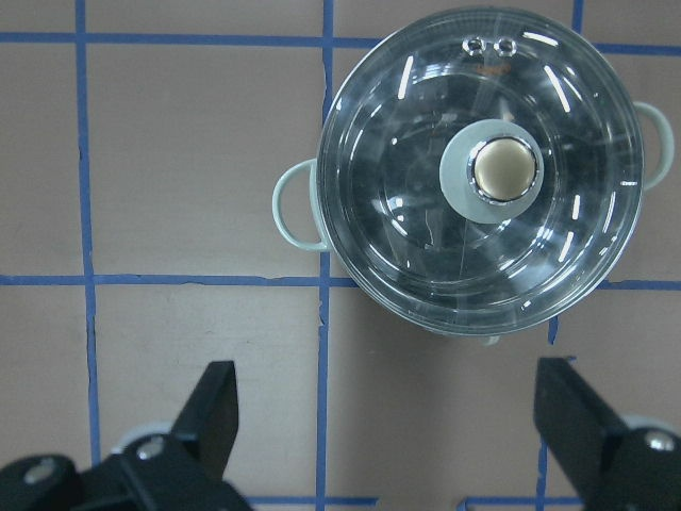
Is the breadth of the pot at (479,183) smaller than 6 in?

no

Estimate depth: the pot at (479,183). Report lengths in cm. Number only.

30.3

